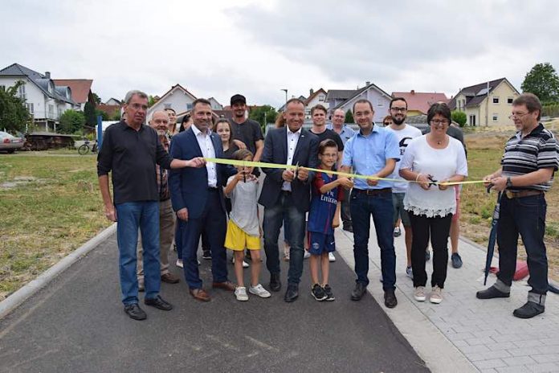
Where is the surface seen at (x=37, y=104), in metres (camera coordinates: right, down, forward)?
(-34.54, -11.63, 65.69)

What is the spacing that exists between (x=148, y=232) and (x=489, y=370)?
3291 mm

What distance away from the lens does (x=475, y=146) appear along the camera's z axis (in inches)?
1375

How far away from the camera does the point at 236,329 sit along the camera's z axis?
4.22 m

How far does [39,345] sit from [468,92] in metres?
85.5

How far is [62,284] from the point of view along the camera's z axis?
17.8 ft

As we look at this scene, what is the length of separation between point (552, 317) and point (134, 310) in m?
4.00

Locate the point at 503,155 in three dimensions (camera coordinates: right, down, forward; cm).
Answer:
(230, -32, 473)

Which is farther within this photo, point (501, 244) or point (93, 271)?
point (93, 271)

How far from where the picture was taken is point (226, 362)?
358cm

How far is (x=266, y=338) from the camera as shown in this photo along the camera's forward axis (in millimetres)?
4027

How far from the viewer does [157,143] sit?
4.68 meters

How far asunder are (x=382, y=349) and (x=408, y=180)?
1.75 metres

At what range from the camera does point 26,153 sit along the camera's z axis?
3303cm

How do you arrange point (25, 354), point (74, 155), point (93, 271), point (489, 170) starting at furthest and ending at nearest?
1. point (74, 155)
2. point (489, 170)
3. point (93, 271)
4. point (25, 354)

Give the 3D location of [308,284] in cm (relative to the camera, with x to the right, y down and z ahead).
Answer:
(35, 116, 548)

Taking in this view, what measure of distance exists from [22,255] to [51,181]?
1016cm

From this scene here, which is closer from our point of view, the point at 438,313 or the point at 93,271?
the point at 438,313

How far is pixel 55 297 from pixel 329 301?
2968 millimetres

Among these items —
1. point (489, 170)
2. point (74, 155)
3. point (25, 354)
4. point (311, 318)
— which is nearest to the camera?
point (25, 354)

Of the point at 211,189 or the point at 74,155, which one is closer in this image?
the point at 211,189

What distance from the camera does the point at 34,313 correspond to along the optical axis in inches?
180

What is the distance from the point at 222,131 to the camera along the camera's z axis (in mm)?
5762
